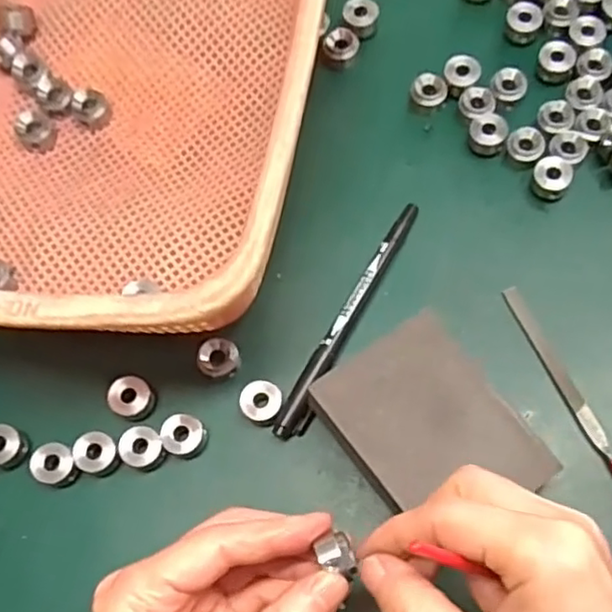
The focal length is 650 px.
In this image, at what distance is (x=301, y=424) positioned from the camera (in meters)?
0.306

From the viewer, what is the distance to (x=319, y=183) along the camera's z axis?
1.211 ft

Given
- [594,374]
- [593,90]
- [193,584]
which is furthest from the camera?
[593,90]

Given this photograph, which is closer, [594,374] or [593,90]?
[594,374]

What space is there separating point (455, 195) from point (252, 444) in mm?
171

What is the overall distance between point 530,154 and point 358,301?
0.124 meters

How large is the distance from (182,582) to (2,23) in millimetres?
339

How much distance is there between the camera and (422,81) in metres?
0.377

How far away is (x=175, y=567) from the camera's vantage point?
203mm

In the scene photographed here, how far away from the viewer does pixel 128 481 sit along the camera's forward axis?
30.9cm

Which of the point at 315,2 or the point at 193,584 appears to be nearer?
the point at 193,584

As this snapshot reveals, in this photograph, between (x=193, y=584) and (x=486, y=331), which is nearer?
(x=193, y=584)

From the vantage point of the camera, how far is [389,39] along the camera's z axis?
41.3 centimetres

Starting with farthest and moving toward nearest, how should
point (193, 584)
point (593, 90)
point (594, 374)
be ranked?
point (593, 90) → point (594, 374) → point (193, 584)

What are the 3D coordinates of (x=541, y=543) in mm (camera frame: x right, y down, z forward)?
(67, 68, 168)

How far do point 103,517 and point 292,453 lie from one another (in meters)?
0.095

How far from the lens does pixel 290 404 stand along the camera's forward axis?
1.008ft

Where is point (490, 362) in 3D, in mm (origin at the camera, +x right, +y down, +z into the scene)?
(93, 29, 314)

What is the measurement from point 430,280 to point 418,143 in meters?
0.083

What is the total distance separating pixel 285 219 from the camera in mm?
361

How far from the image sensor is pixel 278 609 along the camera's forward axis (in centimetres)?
19.6

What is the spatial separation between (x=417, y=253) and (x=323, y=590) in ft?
0.642

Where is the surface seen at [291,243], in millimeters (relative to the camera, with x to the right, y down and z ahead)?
(-5, -29, 356)
